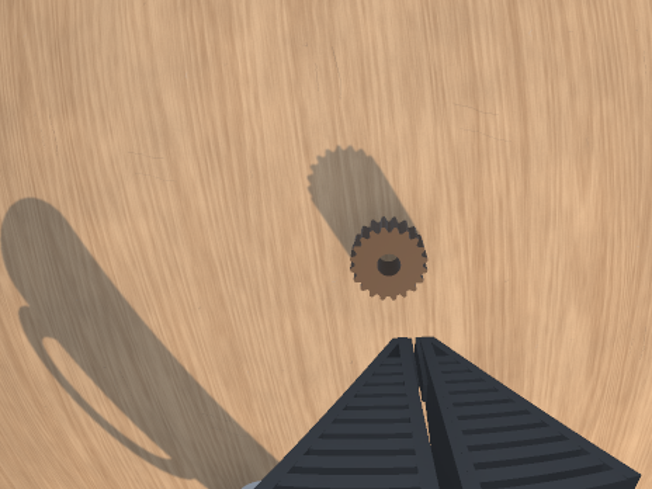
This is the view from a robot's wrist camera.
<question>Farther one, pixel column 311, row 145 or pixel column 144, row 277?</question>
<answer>Pixel column 144, row 277.</answer>
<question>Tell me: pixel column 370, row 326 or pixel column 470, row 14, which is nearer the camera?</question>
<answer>Pixel column 470, row 14.</answer>
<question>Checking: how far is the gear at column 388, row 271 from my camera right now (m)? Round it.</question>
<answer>0.19 m.</answer>
